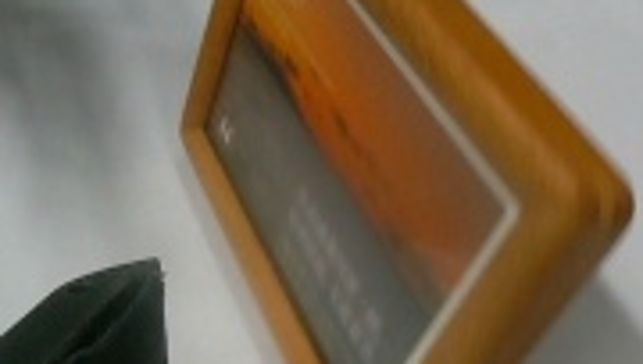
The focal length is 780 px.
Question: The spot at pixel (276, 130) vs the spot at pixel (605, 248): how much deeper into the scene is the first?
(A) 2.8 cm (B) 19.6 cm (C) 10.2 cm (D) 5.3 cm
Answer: (C) 10.2 cm

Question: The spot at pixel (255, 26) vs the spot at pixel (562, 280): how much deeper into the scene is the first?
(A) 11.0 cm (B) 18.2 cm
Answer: (A) 11.0 cm

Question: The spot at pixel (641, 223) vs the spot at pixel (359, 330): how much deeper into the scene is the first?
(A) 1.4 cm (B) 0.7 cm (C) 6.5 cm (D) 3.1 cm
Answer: (C) 6.5 cm

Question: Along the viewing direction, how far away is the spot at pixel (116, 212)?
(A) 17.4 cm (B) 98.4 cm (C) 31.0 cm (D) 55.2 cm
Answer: (C) 31.0 cm

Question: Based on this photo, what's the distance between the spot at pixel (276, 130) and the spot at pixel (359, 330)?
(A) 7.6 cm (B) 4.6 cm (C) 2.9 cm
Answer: (A) 7.6 cm

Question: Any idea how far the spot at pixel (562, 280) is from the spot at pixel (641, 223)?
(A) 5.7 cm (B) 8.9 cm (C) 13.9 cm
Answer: (C) 13.9 cm

